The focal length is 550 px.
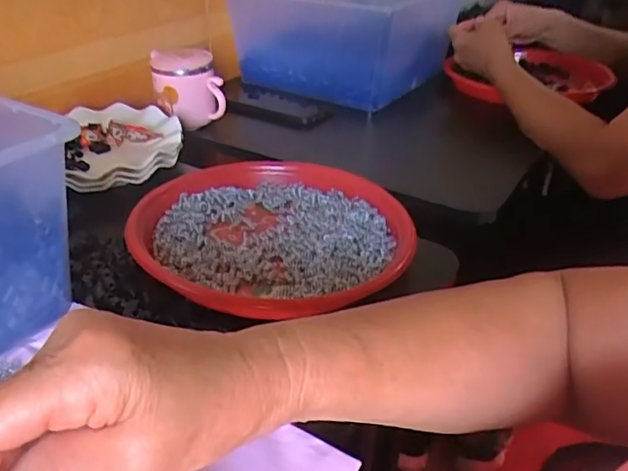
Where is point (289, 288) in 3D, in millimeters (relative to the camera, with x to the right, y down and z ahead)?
(-19, 41, 427)

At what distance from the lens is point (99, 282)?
1.419 feet

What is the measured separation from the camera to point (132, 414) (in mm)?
190

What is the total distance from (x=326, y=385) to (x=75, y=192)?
1.219 ft

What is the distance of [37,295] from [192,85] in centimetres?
38.2

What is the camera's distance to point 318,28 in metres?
0.744

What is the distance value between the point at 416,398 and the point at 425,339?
0.098ft

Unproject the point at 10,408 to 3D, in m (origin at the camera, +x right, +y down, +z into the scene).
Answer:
(-0.102, 0.058, 0.179)

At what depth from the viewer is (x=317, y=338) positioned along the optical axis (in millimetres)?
260

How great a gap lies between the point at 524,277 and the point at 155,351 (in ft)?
0.805

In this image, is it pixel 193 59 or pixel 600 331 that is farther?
pixel 193 59

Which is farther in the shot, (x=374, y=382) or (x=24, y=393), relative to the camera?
(x=374, y=382)

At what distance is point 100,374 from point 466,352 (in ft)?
0.635

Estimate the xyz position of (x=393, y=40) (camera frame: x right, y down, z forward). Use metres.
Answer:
(0.105, -0.261, 0.753)

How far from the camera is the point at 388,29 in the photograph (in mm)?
713

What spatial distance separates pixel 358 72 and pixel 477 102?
0.580 feet

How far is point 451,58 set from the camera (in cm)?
83.9

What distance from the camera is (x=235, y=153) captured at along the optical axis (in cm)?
70.2

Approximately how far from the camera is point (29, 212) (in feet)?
1.099

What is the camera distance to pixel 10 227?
0.327 metres

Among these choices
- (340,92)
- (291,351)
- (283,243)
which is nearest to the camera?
(291,351)

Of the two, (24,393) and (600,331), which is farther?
(600,331)

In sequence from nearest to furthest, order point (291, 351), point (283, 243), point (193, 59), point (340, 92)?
point (291, 351), point (283, 243), point (193, 59), point (340, 92)
